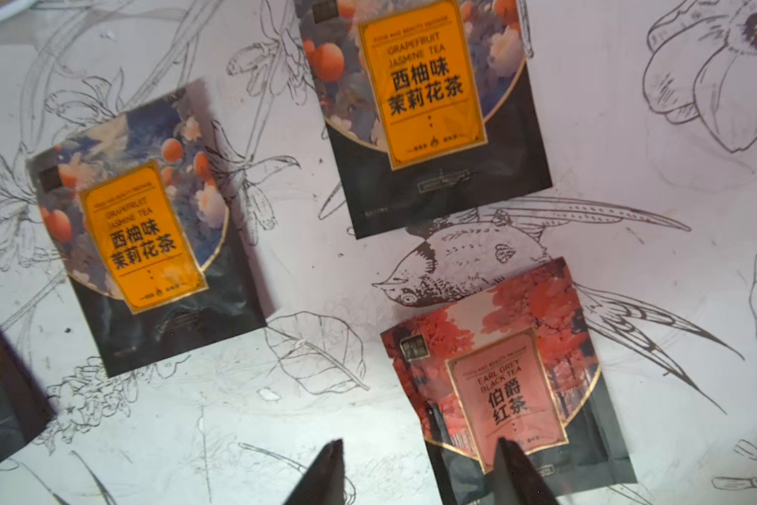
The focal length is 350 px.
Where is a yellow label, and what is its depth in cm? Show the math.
Position in the image: (416, 52)
Edges: (374, 94), (472, 70)
Size in pixels = sqrt((472 - 374)^2 + (94 - 70)^2) = 101 px
Actual size: about 3.8 cm
Depth = focal length * actual size / size in pixels = 350 * 3.8 / 101 = 13.2 cm
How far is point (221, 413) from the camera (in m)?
0.15
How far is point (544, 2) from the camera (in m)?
0.13
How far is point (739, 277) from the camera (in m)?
0.14
